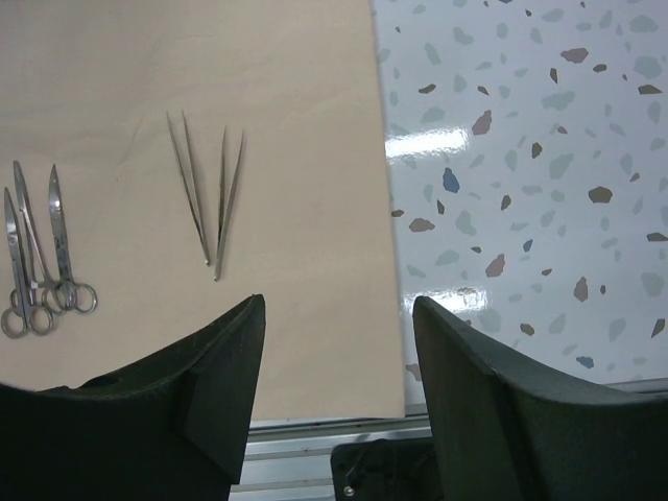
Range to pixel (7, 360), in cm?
38.2 cm
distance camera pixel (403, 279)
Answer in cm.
35.4 cm
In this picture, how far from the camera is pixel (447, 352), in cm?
10.3 cm
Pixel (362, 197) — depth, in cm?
34.6 cm
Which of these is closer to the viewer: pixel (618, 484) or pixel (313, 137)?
pixel (618, 484)
